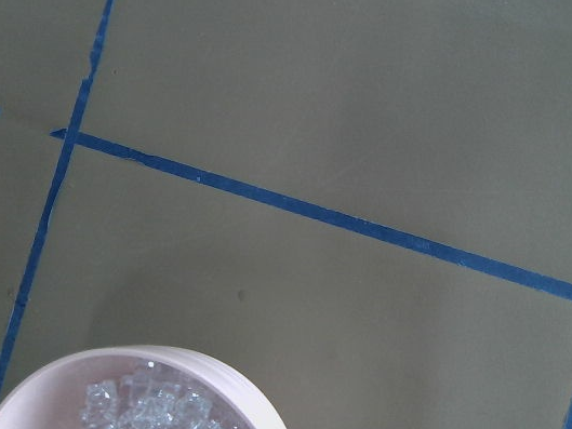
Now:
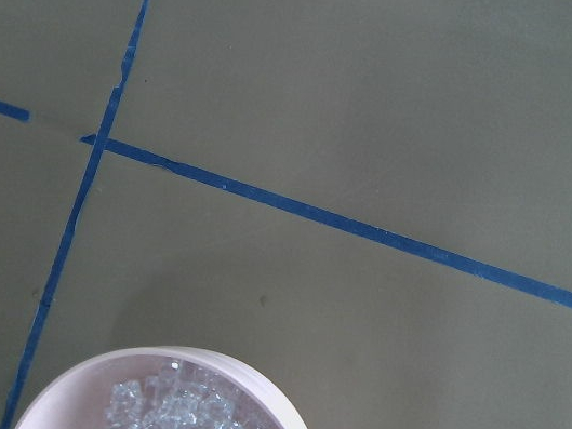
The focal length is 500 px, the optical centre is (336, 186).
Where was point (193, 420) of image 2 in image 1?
[168, 421]
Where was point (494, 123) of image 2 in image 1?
[475, 106]
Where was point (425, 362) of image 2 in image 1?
[408, 355]
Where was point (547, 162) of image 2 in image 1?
[530, 145]
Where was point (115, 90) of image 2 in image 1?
[84, 82]
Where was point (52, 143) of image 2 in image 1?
[22, 138]
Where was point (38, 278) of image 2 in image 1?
[12, 277]
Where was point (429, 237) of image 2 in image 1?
[410, 226]
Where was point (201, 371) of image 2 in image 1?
[175, 371]
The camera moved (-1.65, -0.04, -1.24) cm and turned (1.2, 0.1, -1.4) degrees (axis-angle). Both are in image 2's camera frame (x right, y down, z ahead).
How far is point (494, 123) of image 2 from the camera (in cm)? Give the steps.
Match in image 1: (475, 106)
Lens distortion: small
Corrected for the turn = (475, 106) rotated by (-1.2, -0.1, 1.4) degrees = (475, 120)
Parallax in x = 475 - 494 = -19 px
Pixels from centre = 475 - 336 = 139 px
Depth = (focal length · move right - pixels from centre · move ahead) / parallax = (500 · (-1.65) - 139 · (-1.24)) / (-19) = (-825 - (-172.36)) / (-19) = -652.64 / (-19) = 34.3 cm
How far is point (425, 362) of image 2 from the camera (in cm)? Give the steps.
Match in image 1: (408, 355)
Lens distortion: small
Corrected for the turn = (408, 355) rotated by (-1.2, -0.1, 1.4) degrees = (403, 368)
Parallax in x = 403 - 425 = -22 px
Pixels from centre = 403 - 336 = 67 px
Depth = (focal length · move right - pixels from centre · move ahead) / parallax = (500 · (-1.65) - 67 · (-1.24)) / (-22) = (-825 - (-83.08)) / (-22) = -741.92 / (-22) = 33.7 cm
